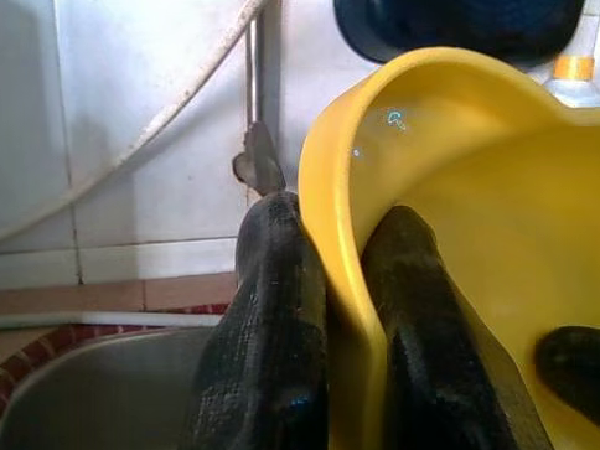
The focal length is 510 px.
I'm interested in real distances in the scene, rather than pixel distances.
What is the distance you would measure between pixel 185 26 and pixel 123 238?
0.674 feet

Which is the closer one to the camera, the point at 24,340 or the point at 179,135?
the point at 24,340

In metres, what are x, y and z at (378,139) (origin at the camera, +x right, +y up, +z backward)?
(0.015, 0.016, -0.094)

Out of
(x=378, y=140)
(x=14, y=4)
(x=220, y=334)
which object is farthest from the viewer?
(x=14, y=4)

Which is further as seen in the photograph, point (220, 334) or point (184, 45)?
point (184, 45)

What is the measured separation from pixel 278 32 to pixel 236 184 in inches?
5.94

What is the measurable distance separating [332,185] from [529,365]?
10.5 cm

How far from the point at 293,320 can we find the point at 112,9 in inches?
17.10

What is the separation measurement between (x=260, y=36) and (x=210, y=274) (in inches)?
9.37

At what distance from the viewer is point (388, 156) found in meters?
0.096

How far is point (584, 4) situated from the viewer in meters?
0.509

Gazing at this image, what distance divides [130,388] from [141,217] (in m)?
0.154

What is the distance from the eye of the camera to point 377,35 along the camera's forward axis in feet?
1.536

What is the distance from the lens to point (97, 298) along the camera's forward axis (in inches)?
17.96

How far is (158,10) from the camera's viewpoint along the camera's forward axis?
0.426m

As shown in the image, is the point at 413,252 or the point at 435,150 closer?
the point at 413,252

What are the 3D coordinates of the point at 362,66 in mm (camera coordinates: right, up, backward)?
(64, 163, -503)

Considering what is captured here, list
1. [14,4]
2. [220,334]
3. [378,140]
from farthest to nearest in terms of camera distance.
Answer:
[14,4], [378,140], [220,334]

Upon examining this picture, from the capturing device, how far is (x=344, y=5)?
460mm

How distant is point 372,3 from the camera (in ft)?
1.458

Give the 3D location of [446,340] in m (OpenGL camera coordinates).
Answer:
(0.018, -0.014, -0.062)

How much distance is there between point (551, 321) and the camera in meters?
0.142

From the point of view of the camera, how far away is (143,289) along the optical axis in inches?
18.75
